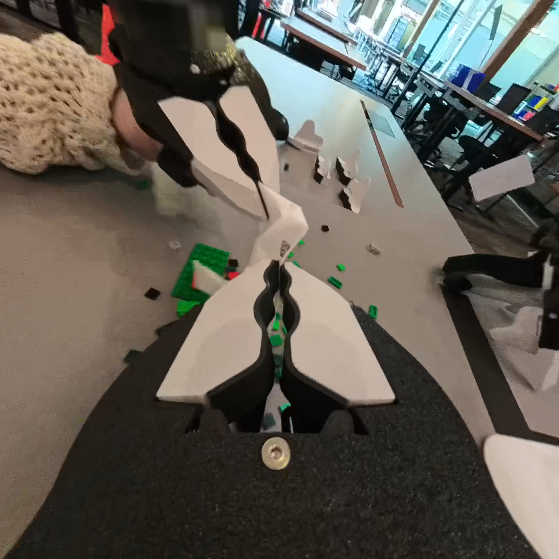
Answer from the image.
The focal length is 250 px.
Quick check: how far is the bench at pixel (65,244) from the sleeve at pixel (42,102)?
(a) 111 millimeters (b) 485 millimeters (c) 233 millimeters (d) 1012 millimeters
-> (a)
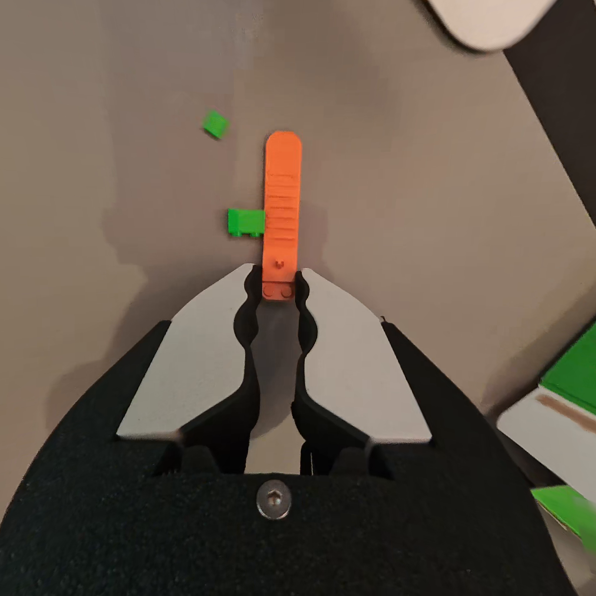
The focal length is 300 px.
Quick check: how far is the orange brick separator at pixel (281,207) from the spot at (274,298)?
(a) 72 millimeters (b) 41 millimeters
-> (b)
